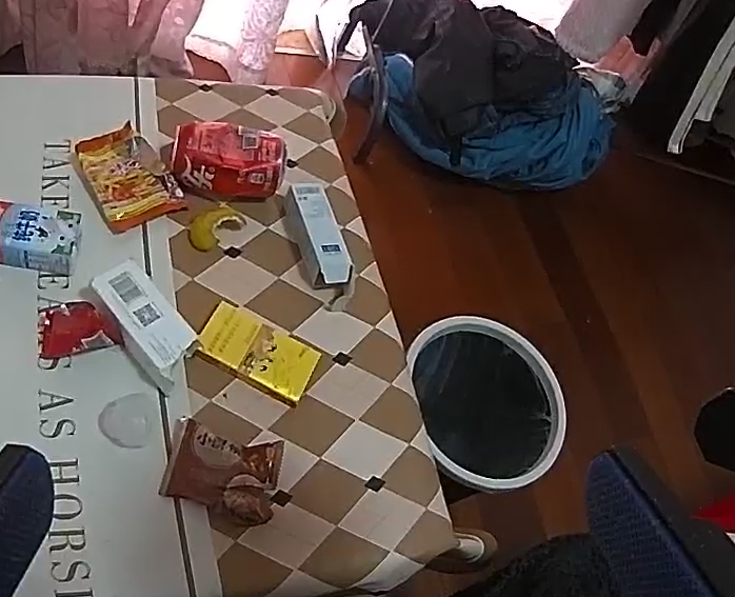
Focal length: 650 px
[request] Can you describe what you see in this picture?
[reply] A table with a checkered pattern is scattered with snack wrappers, small boxes and a drink can, with a round bin and a pile of clothes or fabric beyond it.
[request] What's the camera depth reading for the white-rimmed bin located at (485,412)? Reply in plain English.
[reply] The white-rimmed bin located at (485,412) sits about 98.6cm away.
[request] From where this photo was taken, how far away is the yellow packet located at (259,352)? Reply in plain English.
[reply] The depth is 55.6cm.
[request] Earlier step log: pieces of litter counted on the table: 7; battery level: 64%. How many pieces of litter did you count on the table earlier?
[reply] 7 pieces
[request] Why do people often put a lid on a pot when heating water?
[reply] A lid keeps the heat in, so the water boils faster.
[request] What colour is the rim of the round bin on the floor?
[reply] The rim of the bin is white.
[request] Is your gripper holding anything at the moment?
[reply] No, my gripper isn't holding anything.
